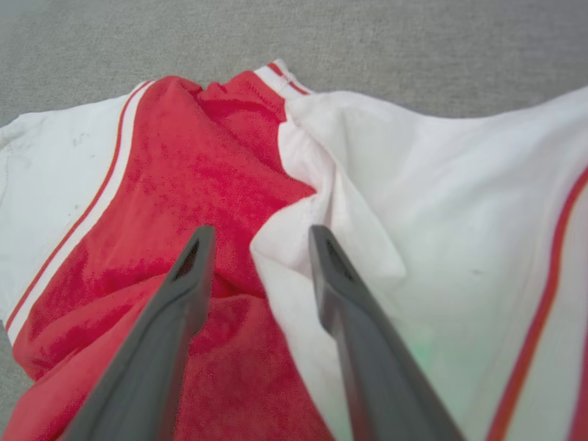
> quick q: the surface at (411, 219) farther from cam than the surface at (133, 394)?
Yes
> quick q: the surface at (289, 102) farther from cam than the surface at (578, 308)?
Yes
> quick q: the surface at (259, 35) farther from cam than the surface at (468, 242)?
Yes
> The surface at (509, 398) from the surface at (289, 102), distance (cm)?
13.4
